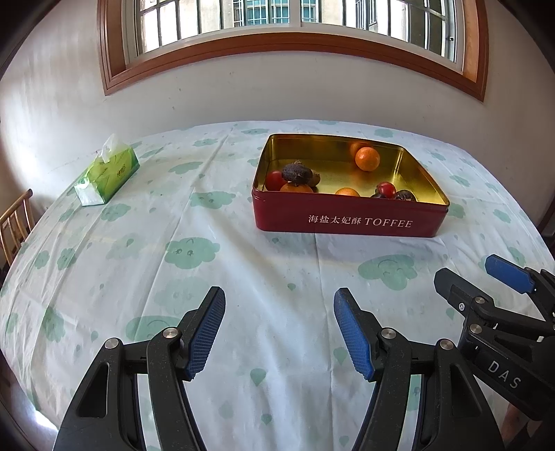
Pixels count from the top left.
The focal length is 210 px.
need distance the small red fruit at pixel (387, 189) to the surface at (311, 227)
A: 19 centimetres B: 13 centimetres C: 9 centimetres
B: 13 centimetres
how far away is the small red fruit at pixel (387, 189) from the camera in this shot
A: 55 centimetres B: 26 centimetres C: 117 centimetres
B: 26 centimetres
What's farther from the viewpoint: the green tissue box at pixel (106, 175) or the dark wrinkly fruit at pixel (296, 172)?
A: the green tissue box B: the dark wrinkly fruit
A: the green tissue box
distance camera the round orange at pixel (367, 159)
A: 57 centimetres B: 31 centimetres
B: 31 centimetres
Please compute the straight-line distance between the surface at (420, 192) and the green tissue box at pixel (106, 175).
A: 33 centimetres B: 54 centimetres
B: 54 centimetres
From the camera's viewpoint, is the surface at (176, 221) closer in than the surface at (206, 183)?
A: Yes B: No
A: Yes
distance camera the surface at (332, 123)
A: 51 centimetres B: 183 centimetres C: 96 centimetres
A: 51 centimetres
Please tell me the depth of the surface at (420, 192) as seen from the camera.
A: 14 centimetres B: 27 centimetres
B: 27 centimetres
